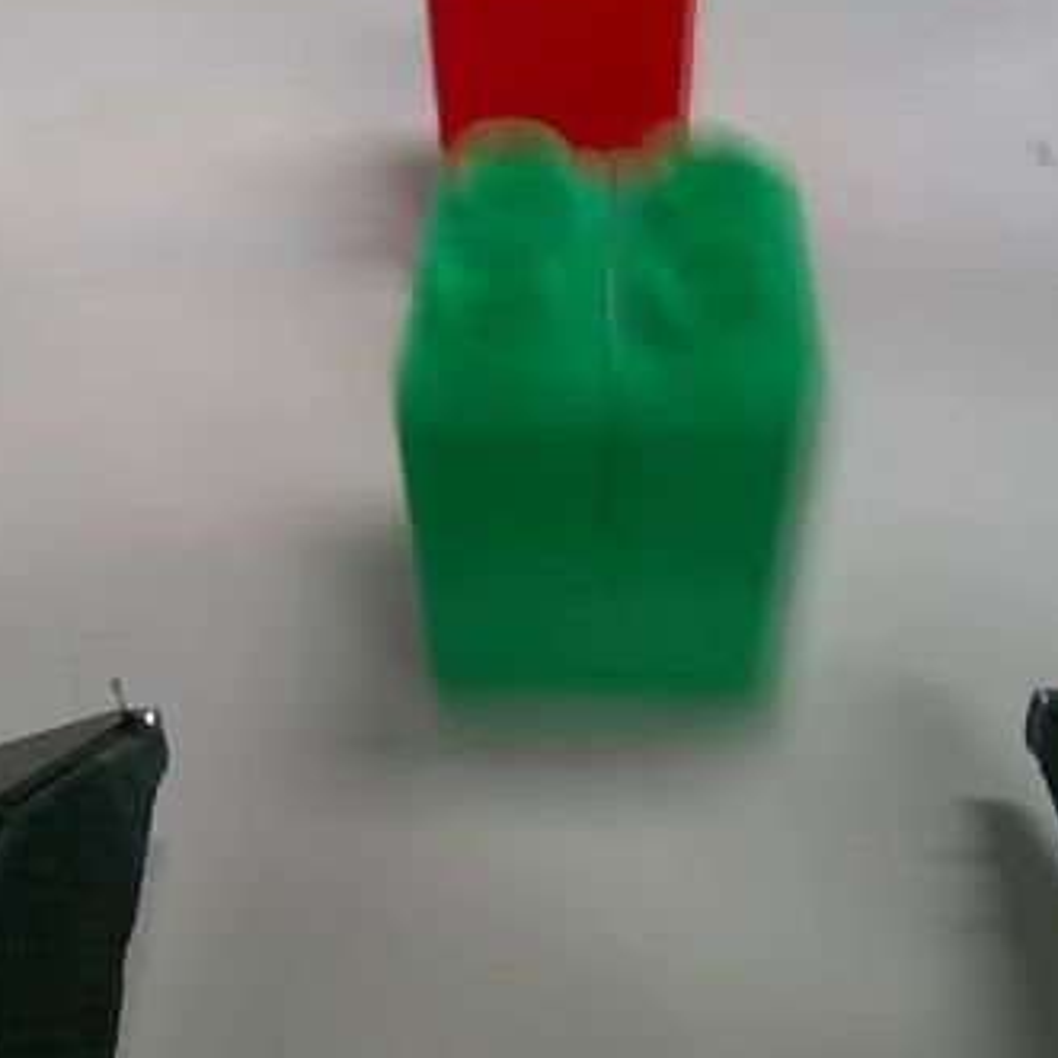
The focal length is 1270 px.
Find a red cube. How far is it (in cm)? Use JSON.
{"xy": [564, 23], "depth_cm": 14.2}
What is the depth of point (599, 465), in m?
0.092
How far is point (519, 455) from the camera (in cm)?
9.2
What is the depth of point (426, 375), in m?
0.091
